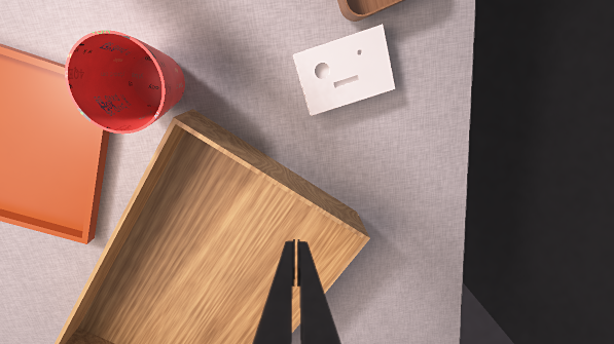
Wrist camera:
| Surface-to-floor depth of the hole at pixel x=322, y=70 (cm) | 0.8 |
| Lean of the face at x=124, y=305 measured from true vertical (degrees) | 90 |
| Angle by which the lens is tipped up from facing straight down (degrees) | 17 |
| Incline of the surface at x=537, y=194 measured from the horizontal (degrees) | 90 |
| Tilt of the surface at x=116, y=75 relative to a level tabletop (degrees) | 83 |
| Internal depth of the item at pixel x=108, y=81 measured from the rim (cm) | 10.8 |
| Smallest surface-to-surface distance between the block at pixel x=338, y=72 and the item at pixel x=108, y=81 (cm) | 12.9 |
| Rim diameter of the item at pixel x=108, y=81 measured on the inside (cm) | 8.4 |
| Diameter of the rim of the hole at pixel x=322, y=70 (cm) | 1.7 |
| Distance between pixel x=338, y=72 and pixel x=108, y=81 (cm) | 25.2 |
